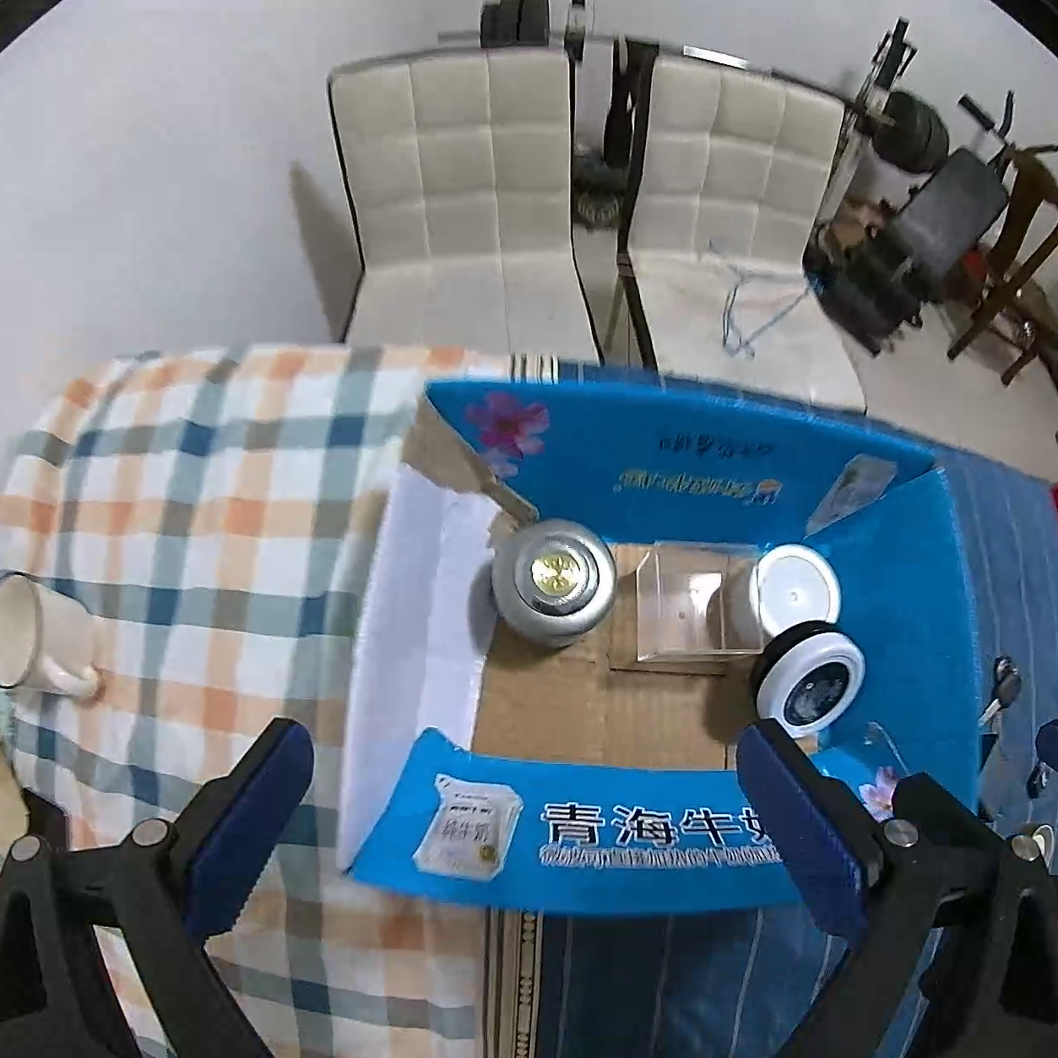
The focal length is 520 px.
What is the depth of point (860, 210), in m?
1.24
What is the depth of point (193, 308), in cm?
58.2
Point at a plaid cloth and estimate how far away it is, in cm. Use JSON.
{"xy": [205, 501], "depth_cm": 35.0}
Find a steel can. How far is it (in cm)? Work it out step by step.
Pixel: (552, 577)
Endpoints: (503, 619), (603, 541)
Span in pixels = √((603 - 503)² + (619 - 541)²) = 127 px
Physical span ≈ 7.0 cm
Distance from the camera = focal length · physical span / span in pixels = 520 · 7.0 / 127 = 28.7 cm
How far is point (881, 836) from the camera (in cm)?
6.5
